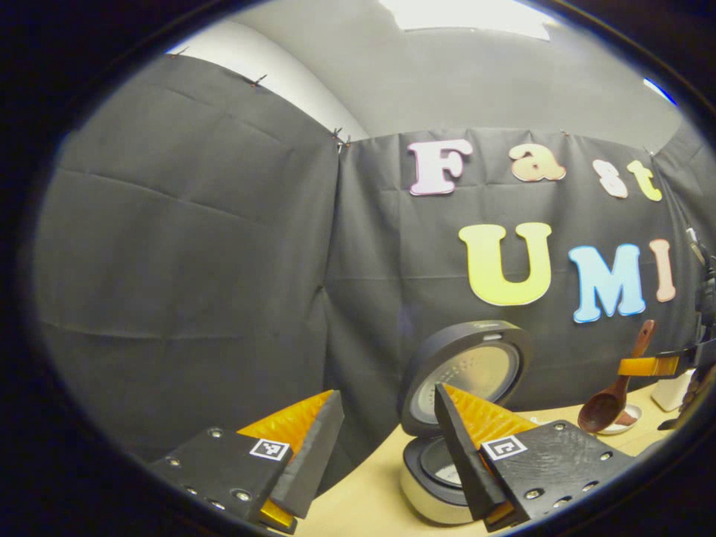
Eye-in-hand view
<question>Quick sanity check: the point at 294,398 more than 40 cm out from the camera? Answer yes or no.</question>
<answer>Yes</answer>
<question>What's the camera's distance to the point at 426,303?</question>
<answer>81 cm</answer>
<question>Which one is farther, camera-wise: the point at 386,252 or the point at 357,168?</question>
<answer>The point at 357,168</answer>
